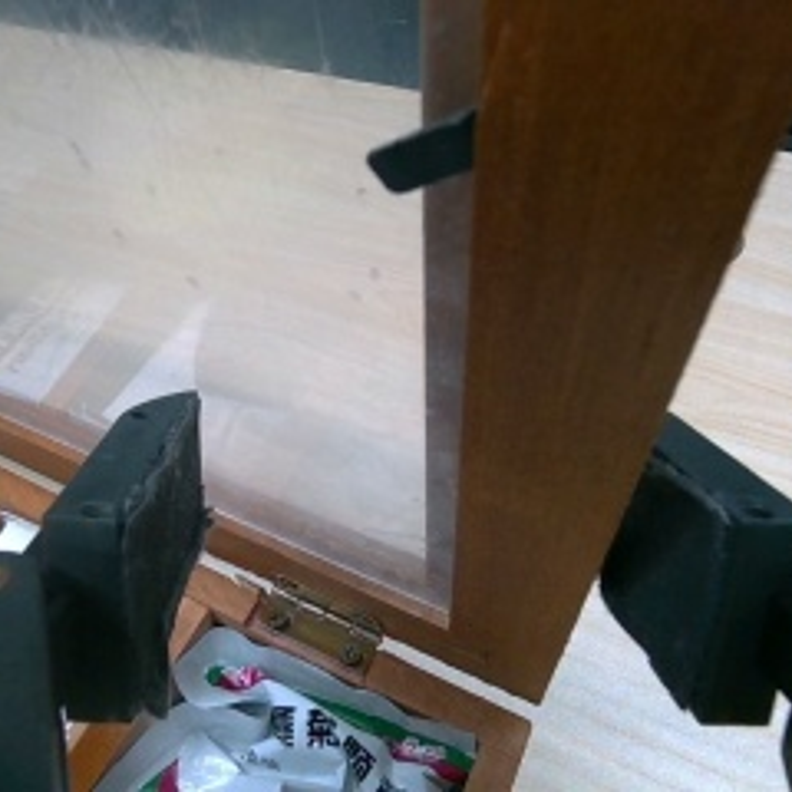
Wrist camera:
What's the end-to-end length of the shiny hinge @ [344, 635]?
=> 2.5 cm
How far back from the lens is the shiny hinge @ [344, 635]?
=> 13.5 cm
